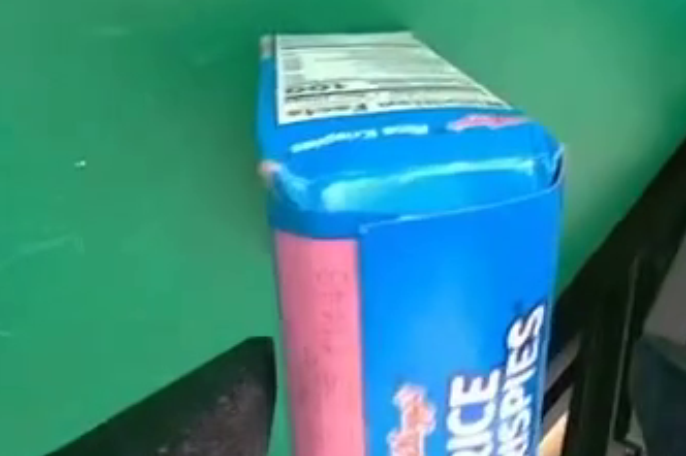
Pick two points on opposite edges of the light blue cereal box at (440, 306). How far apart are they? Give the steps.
True size ≈ 4.2 cm
Edges: (279, 310), (550, 304)
Apparent size = √((550 - 279)² + (310 - 304)²) = 271 px
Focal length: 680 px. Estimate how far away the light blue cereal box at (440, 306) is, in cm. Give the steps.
Depth = focal length × true size / apparent size = 680 × 4.2 / 271 = 10.5 cm
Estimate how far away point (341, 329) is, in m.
0.097
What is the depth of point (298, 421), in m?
0.109
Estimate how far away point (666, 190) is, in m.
0.227
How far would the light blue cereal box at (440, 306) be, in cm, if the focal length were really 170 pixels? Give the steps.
Depth = focal length × true size / apparent size = 170 × 4.2 / 271 = 2.6 cm
